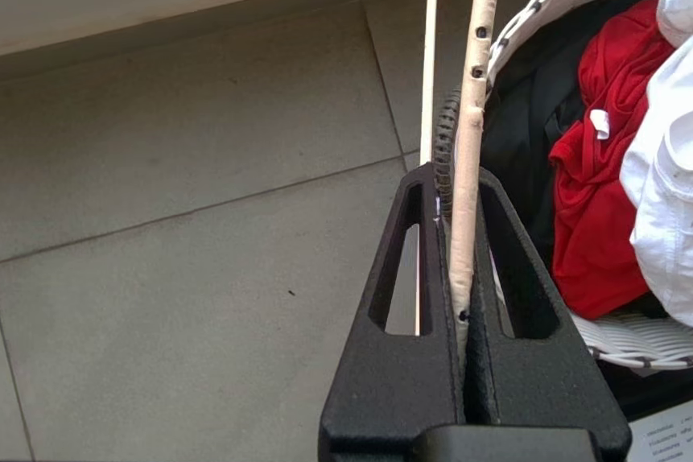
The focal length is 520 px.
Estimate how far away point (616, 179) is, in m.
0.449
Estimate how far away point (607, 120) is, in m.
0.457
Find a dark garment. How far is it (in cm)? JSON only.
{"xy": [534, 105], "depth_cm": 48.6}
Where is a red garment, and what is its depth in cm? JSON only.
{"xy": [598, 277], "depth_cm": 48.4}
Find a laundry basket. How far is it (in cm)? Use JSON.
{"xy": [634, 341], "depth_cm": 48.1}
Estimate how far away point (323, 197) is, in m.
0.805
